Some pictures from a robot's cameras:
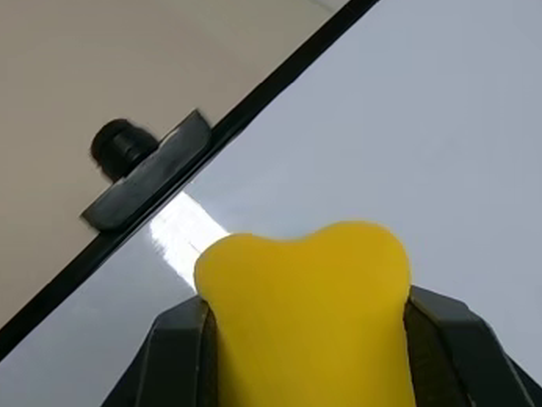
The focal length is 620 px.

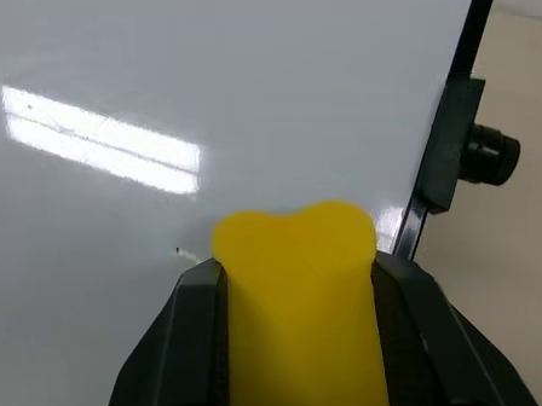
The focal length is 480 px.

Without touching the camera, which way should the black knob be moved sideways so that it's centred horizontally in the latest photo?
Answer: left
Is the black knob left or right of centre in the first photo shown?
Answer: left
